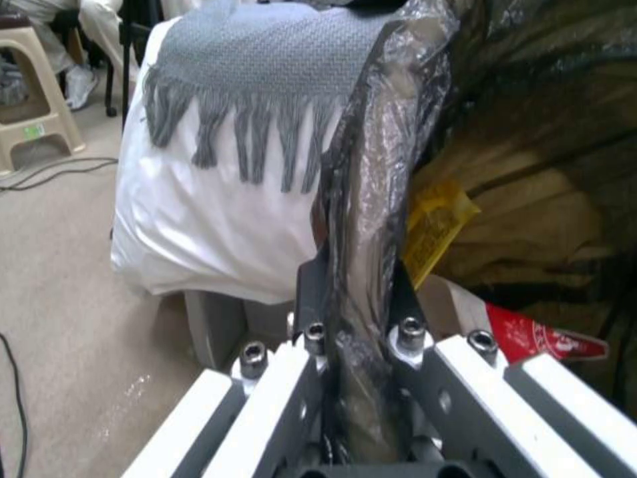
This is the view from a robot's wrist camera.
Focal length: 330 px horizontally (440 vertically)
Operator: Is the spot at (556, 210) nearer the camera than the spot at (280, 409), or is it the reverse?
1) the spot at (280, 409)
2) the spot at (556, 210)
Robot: 1) the spot at (280, 409)
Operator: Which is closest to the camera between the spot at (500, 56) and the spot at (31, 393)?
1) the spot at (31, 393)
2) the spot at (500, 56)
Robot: 2) the spot at (500, 56)
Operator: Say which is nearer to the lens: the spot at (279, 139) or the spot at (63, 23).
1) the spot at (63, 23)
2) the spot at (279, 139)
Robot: 2) the spot at (279, 139)
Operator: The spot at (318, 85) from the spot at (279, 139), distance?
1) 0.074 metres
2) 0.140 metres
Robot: 1) 0.074 metres
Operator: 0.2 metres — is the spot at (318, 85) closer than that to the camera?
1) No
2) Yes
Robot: 1) No
